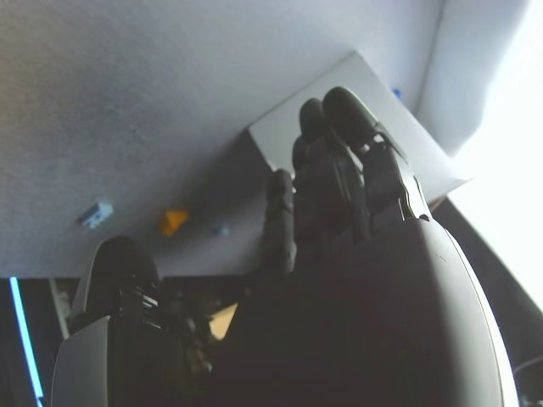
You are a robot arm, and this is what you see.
Is pixel (260,68) more remote from the camera than pixel (49,352)? Reply YES or NO.
NO.
Can you tell how far pixel (509,30) is from the camera? No need to be exact.
26 cm.
Between pixel (85,71) and pixel (472,25), which is further from where the shot was taken?
Pixel (472,25).
